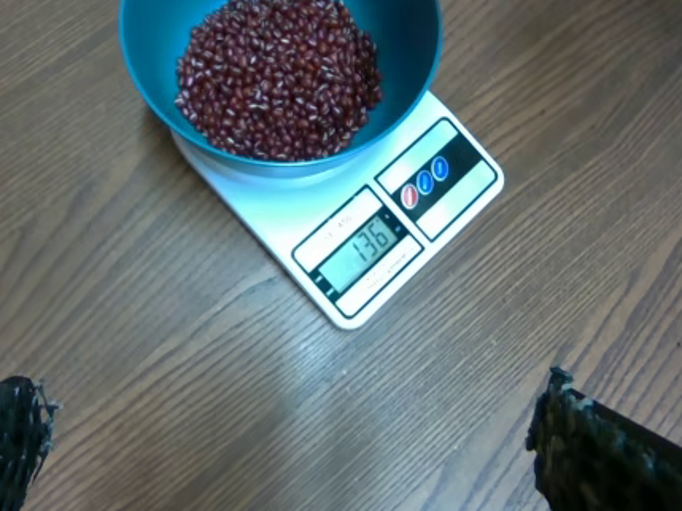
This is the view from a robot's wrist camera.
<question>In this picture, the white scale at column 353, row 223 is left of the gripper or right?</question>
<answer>right</answer>
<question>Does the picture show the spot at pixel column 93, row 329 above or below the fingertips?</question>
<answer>above</answer>
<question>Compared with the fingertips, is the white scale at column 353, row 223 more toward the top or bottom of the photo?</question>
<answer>top</answer>
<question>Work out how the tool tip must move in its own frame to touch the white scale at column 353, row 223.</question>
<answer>right 3.7cm / down 6.9cm / forward 22.2cm</answer>
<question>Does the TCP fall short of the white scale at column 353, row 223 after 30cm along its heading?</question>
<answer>no</answer>
